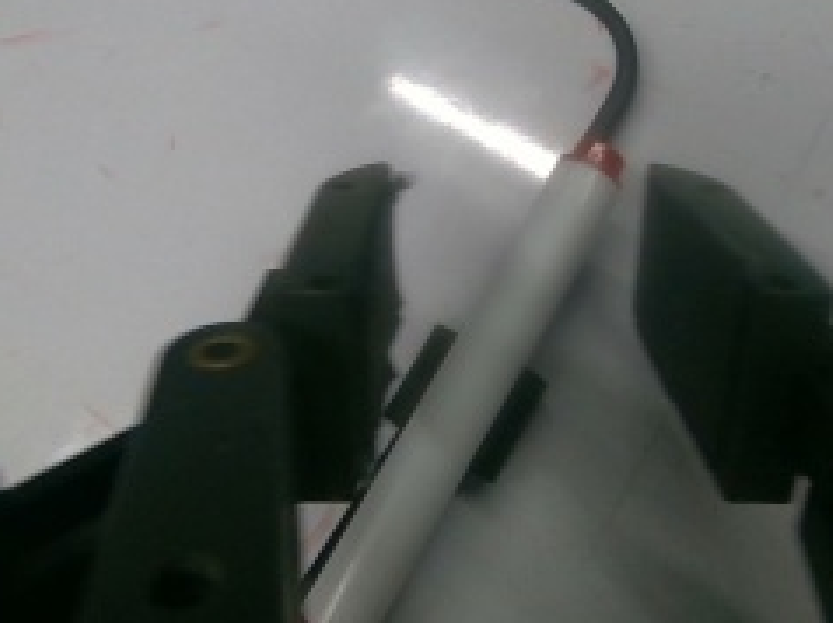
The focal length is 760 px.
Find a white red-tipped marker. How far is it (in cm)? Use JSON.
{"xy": [488, 351], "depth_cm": 10.9}
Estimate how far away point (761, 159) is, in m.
0.123
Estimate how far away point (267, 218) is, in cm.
13.2
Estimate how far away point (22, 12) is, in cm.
16.6
